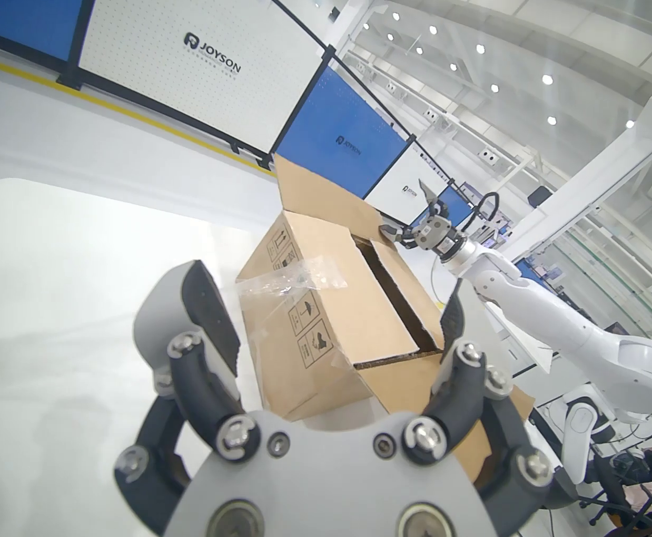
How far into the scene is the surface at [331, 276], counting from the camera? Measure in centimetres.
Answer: 29.3cm
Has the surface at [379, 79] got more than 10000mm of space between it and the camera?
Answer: No
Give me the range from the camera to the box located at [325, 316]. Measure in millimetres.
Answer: 254mm
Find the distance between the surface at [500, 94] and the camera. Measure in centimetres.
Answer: 546.0cm
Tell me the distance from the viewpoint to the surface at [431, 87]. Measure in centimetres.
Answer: 594.4cm
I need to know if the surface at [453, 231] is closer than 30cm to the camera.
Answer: No
